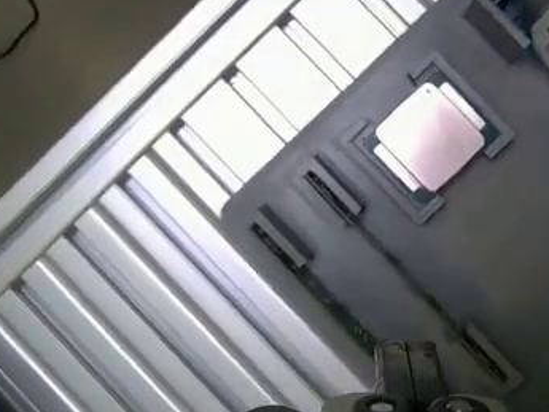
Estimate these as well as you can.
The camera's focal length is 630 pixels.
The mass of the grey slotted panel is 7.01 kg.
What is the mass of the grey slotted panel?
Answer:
The grey slotted panel has a mass of 7.01 kg.
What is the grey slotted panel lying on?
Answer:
A ribbed, silvery-white surface
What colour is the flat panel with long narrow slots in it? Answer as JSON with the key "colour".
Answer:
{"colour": "grey"}
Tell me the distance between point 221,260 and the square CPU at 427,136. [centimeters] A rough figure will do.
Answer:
12 cm
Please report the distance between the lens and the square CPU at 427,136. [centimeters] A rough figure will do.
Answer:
29 cm
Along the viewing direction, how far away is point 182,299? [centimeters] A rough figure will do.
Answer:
34 cm
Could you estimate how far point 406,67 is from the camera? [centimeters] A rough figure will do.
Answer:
31 cm
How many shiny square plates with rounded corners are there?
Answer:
One
